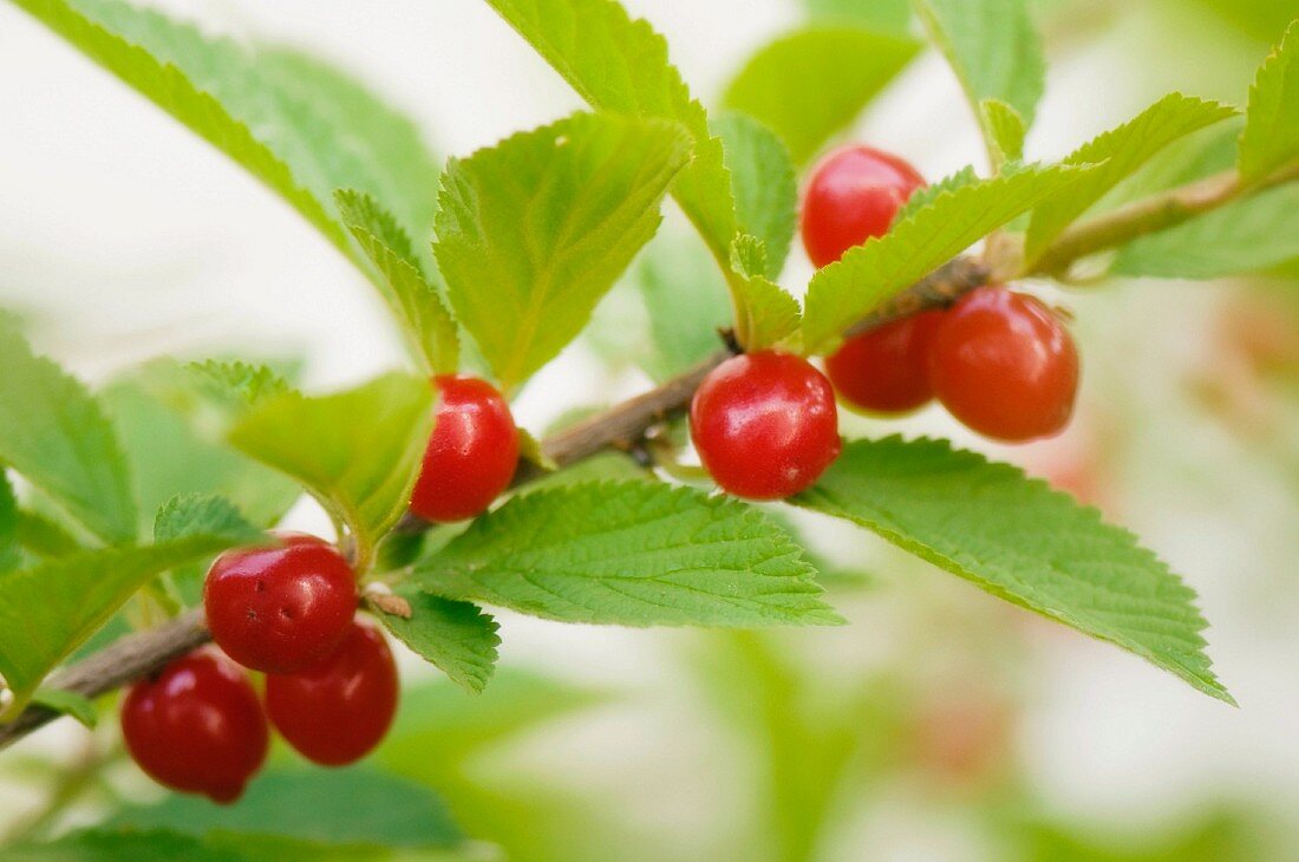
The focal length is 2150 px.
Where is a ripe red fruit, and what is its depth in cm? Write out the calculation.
Pixel: (196, 726)
Edge pixels: (150, 679), (248, 778)
Size in pixels = √((248 − 150)² + (778 − 679)²) = 139 px
Physical size ≈ 1.1 cm
Depth = focal length × physical size / size in pixels = 2150 × 1.1 / 139 = 17.0 cm
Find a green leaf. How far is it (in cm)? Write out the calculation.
Pixel: (1020, 546)
Edge pixels: (841, 456), (1231, 697)
Size in pixels = √((1231 − 841)² + (697 − 456)²) = 458 px
Physical size ≈ 3.5 cm
Depth = focal length × physical size / size in pixels = 2150 × 3.5 / 458 = 16.4 cm
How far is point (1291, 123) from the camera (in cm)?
16.4
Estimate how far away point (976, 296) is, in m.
0.17
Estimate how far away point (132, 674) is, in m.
0.17
